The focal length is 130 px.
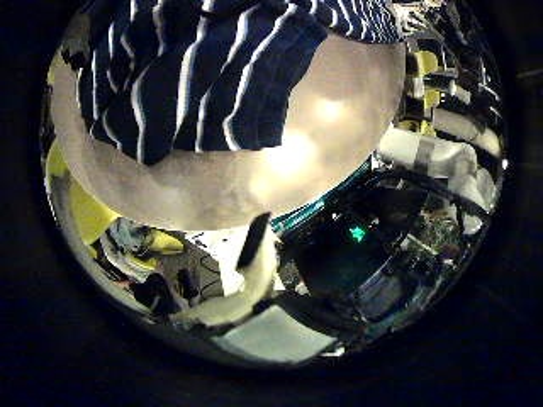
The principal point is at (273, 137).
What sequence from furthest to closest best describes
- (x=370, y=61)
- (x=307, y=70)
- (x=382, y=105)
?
(x=382, y=105) → (x=370, y=61) → (x=307, y=70)

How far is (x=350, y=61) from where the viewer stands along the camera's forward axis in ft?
0.425

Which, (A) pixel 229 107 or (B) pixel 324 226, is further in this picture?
(B) pixel 324 226

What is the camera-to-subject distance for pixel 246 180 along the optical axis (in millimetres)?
116

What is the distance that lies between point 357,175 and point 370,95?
233mm

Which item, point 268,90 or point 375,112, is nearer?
point 268,90

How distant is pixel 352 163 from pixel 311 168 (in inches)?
3.24

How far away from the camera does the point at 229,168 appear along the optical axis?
4.21 inches

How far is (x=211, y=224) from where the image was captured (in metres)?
0.113

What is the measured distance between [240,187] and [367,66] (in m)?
0.226

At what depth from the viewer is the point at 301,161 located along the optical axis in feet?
0.442

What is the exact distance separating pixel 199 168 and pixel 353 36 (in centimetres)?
22.4

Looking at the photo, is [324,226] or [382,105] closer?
[382,105]

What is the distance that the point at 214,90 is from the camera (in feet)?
0.275

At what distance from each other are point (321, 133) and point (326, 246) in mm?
316

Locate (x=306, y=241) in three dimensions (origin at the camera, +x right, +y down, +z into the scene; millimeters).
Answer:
(88, 282, 279)

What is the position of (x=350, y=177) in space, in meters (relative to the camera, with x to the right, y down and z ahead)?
(0.197, 0.102, 0.290)

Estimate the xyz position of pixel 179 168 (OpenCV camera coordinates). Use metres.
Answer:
(-0.078, 0.026, 0.090)

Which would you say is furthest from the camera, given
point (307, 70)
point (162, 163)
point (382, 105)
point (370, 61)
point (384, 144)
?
point (384, 144)

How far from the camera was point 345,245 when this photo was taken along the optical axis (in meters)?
0.224

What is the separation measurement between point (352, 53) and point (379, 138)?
6.31 inches

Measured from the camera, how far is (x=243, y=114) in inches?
3.71

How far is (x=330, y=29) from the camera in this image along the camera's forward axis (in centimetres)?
10.9
